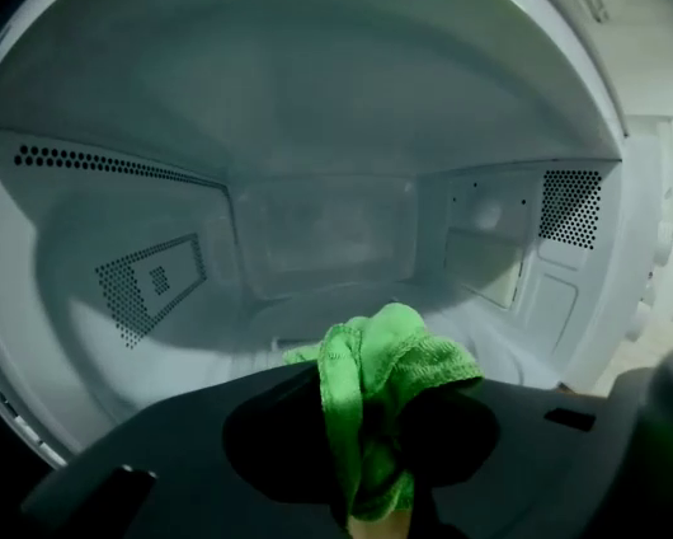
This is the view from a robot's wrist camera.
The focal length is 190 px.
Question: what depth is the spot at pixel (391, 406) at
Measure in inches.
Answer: The spot at pixel (391, 406) sits about 3.4 inches away.

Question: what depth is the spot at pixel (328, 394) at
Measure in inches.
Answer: The spot at pixel (328, 394) sits about 3.3 inches away.

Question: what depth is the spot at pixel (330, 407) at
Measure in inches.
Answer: The spot at pixel (330, 407) sits about 3.3 inches away.

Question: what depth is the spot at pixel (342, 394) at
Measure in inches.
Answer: The spot at pixel (342, 394) sits about 3.2 inches away.

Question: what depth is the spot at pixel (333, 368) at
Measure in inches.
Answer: The spot at pixel (333, 368) sits about 3.4 inches away.

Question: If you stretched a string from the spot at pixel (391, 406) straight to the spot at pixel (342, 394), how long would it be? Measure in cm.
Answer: Approximately 2.8 centimetres.

